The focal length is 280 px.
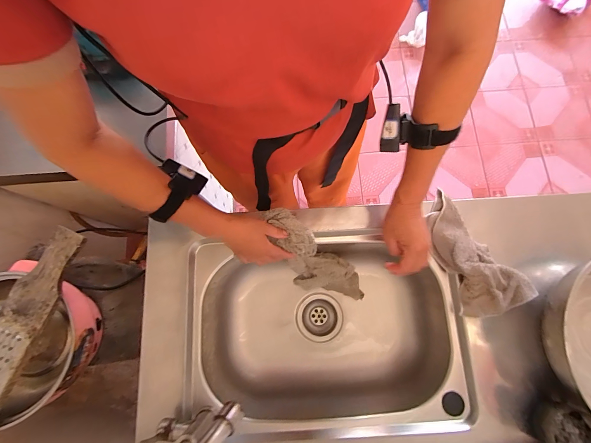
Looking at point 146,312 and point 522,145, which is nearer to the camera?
point 146,312

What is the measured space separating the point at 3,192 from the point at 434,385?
3.665ft

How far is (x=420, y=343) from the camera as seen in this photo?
0.608m

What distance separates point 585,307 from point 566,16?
2042 millimetres

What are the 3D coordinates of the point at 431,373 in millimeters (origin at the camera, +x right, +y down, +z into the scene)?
(282, 316, 576)

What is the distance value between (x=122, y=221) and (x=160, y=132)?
618mm

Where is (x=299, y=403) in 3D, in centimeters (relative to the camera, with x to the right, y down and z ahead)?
(0.8, 39.6, 60.8)

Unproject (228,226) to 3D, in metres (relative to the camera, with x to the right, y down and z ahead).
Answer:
(-0.108, 0.009, 0.461)

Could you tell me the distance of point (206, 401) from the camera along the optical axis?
0.508m

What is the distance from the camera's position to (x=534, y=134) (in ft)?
4.809

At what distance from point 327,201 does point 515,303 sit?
560mm

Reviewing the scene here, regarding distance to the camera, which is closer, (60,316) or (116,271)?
(60,316)

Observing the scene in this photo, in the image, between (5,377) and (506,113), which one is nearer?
(5,377)

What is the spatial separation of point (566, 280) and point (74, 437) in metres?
1.400

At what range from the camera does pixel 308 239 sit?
52.9 centimetres

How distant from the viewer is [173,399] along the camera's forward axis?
0.487 metres

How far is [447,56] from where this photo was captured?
1.091ft

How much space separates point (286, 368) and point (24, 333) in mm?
480

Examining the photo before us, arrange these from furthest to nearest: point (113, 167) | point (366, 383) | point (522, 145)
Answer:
1. point (522, 145)
2. point (366, 383)
3. point (113, 167)

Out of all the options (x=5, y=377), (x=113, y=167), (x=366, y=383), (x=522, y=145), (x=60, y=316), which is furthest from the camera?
(x=522, y=145)

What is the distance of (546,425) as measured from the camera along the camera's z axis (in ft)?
1.400

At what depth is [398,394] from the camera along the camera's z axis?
0.590 metres

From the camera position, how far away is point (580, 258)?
1.694ft
